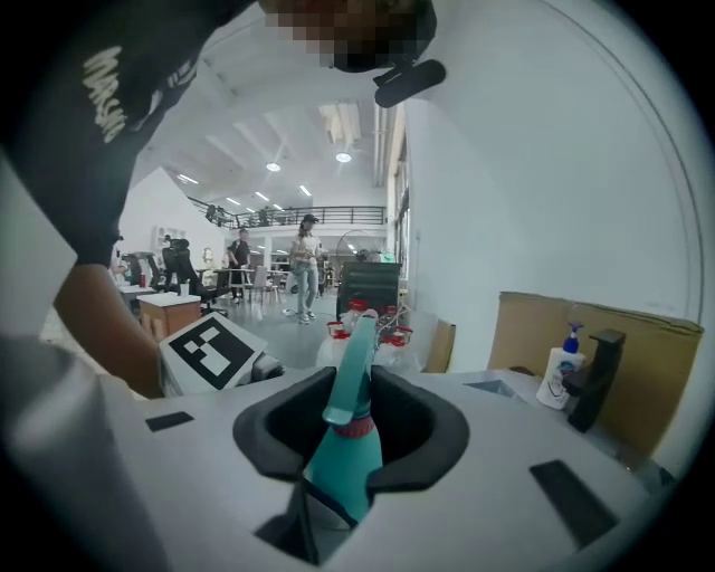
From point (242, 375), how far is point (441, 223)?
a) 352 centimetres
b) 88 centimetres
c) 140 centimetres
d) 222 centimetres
c) 140 centimetres
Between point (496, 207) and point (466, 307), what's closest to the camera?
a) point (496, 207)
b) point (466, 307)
a) point (496, 207)
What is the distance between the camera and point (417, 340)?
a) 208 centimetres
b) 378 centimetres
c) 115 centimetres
c) 115 centimetres
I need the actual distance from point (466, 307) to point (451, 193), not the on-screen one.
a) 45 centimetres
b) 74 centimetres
b) 74 centimetres
